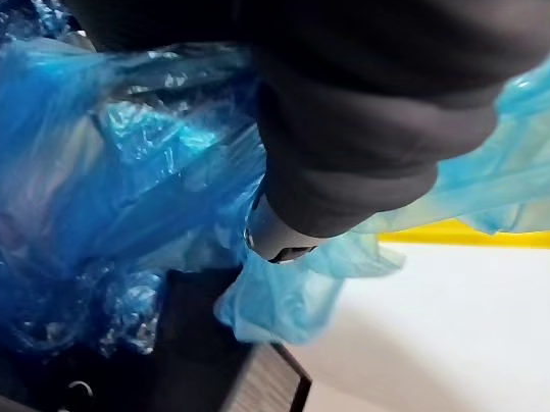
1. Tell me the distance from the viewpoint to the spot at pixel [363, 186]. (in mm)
81
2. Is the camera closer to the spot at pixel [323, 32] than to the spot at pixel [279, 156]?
yes
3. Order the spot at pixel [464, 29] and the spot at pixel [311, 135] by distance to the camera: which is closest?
spot at pixel [464, 29]
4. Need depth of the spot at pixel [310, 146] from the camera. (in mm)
75
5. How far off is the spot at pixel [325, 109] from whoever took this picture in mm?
67
